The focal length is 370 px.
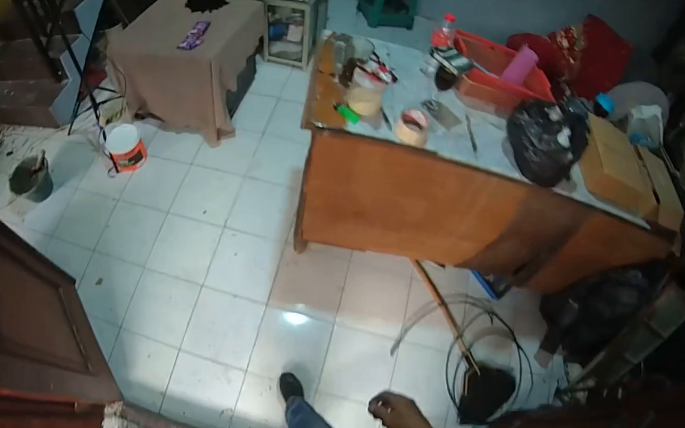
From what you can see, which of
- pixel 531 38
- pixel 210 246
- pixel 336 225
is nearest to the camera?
pixel 336 225

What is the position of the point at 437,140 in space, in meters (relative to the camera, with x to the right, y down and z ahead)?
(0.259, -0.202, 0.968)

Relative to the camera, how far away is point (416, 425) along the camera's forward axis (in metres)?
0.521

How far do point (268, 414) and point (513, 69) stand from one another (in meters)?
1.585

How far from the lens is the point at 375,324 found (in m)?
1.577

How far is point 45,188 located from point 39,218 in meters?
0.189

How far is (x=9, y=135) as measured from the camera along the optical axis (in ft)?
5.908

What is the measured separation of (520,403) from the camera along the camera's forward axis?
1496 millimetres

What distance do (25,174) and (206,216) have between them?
1221 mm

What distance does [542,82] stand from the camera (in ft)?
3.499

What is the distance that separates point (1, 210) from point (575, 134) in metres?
2.702

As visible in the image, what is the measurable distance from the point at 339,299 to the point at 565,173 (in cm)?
108.2

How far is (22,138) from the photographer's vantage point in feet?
5.870

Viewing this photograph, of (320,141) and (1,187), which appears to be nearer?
(320,141)

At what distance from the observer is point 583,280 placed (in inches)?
61.40

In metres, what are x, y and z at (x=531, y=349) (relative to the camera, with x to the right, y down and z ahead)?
(0.975, 0.627, 1.592)

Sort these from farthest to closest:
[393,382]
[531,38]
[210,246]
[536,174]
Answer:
1. [531,38]
2. [210,246]
3. [393,382]
4. [536,174]

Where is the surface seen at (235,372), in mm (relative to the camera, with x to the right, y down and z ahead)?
(-431, 655, 1385)

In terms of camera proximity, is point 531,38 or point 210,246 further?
point 531,38

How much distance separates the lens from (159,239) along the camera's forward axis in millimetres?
1655

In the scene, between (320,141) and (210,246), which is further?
(210,246)

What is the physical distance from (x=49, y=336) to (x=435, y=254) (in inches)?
55.01

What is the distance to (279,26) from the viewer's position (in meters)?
2.191
